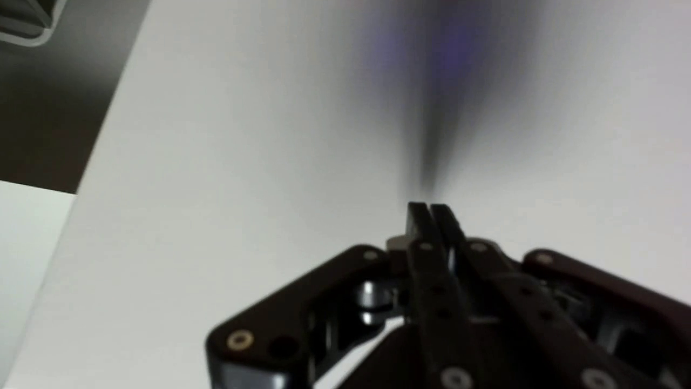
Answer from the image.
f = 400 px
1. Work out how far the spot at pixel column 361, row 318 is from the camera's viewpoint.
12.3cm
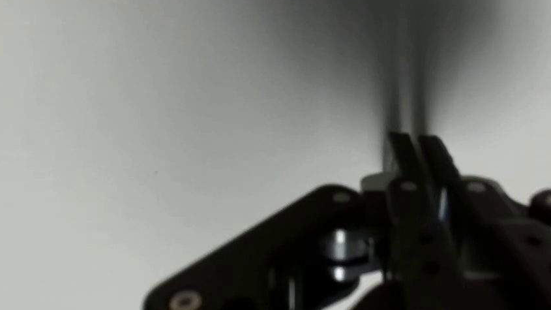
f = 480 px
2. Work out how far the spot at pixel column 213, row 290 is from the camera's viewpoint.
9.3cm
